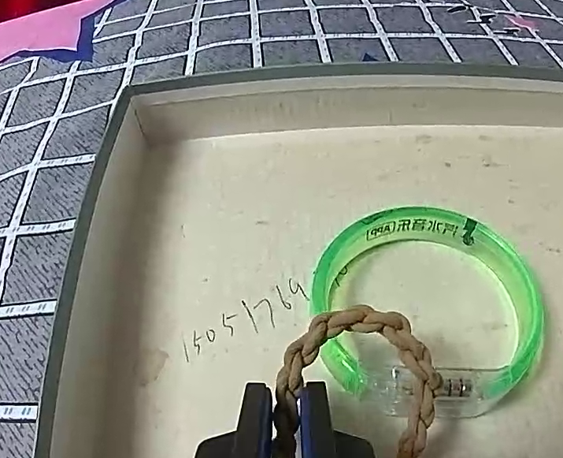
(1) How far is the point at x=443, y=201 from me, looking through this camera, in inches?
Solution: 7.5 in
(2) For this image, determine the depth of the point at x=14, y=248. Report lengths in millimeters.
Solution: 193 mm
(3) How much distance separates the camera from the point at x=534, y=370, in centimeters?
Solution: 14.1 cm
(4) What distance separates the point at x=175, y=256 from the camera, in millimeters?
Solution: 181 mm
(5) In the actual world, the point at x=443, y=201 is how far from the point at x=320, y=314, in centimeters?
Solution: 8.5 cm
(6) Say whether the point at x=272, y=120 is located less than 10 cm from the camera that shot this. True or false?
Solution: False
